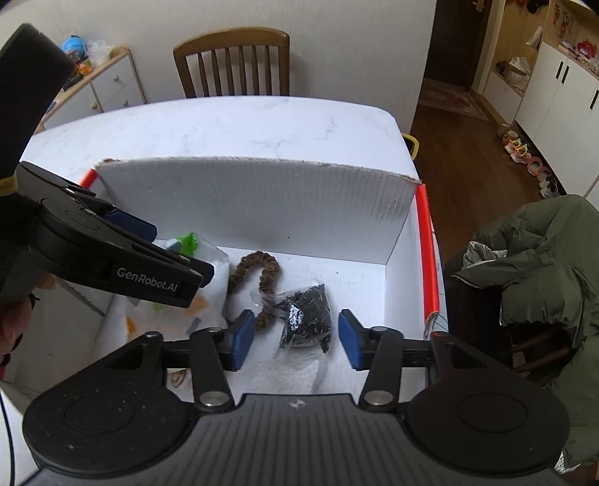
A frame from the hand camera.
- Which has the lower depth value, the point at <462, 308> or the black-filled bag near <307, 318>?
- The black-filled bag near <307, 318> sits closer.
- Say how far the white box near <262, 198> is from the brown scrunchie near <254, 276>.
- Somewhere around 7.7 cm.
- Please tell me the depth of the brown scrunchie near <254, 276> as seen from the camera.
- Roughly 25.2 cm from the viewpoint.
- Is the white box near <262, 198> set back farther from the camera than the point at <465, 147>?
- nope
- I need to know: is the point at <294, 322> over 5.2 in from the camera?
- yep
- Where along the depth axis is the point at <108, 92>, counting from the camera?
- The depth is 80.6 cm.
